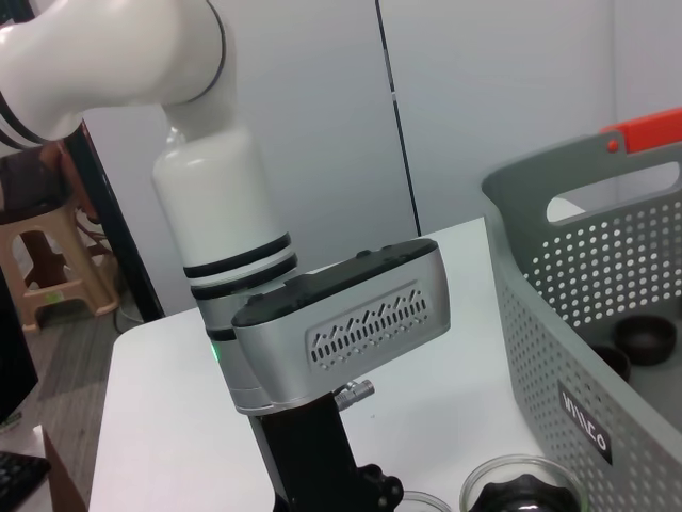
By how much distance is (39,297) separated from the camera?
2.44 meters

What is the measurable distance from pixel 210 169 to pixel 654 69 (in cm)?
59.8

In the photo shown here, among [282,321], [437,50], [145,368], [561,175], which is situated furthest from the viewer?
[437,50]

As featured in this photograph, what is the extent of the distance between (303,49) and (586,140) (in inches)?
16.97

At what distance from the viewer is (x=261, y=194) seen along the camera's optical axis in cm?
33.8

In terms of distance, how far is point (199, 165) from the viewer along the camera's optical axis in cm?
32.1

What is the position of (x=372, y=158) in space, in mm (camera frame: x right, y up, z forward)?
(34, 140, 884)

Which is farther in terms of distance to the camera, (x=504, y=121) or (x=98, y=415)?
(x=98, y=415)

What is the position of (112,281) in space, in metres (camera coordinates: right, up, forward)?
(-0.915, -0.081, 2.532)

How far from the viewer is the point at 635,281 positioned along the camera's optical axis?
541 millimetres

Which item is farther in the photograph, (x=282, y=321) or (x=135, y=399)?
(x=135, y=399)

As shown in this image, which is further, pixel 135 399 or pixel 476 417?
pixel 135 399

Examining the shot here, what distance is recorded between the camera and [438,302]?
0.33 m

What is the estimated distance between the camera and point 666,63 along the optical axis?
0.70 m

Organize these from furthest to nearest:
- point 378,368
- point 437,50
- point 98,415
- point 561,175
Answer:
point 98,415
point 437,50
point 378,368
point 561,175

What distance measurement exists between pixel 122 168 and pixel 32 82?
0.54m

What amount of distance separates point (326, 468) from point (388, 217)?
60.5 cm

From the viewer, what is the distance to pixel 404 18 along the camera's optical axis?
31.43 inches

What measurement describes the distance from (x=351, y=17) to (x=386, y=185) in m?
0.23

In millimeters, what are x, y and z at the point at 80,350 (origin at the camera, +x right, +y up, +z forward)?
(-938, -316, 2288)

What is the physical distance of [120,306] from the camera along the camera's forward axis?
250.4cm

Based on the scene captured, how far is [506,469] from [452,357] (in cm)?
17.9

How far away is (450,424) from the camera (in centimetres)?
52.5
